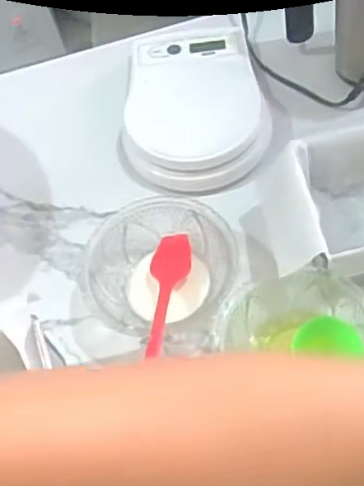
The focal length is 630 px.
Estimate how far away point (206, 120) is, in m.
0.615
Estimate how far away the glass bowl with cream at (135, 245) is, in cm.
52.8
